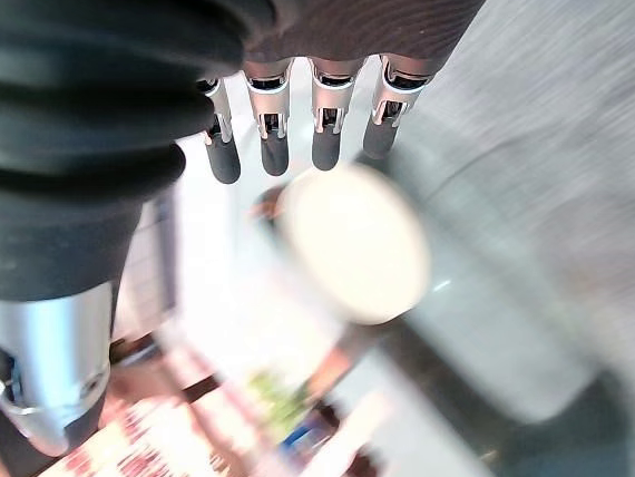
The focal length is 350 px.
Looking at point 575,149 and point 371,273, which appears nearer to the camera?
point 371,273

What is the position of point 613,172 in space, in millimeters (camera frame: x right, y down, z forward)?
(467, -104, 591)

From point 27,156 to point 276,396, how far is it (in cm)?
91.8

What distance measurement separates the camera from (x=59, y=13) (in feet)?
0.154

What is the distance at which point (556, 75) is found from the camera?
0.585 meters

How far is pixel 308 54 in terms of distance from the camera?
0.250ft

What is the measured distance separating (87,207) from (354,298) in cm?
41.6

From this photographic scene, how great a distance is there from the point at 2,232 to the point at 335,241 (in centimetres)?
39.4

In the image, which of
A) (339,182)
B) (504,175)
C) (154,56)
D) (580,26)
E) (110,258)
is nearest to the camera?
(154,56)

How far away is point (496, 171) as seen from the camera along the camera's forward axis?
2.322 feet

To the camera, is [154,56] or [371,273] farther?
[371,273]

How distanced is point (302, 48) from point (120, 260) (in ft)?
0.274

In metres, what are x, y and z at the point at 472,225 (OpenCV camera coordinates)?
(0.334, -0.026, 0.785)

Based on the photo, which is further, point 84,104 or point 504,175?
point 504,175

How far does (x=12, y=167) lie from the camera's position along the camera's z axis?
6.1 cm

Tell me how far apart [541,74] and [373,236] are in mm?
429

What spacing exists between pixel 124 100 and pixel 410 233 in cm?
35.0

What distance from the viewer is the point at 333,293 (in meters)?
0.474

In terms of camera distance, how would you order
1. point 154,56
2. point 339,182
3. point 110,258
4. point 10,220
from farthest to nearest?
point 339,182 > point 110,258 > point 10,220 > point 154,56

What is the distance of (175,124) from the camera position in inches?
2.34

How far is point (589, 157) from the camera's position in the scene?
0.603 metres

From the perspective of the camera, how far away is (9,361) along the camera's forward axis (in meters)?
0.124

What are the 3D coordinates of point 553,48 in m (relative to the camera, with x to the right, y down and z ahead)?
(0.361, -0.292, 0.574)
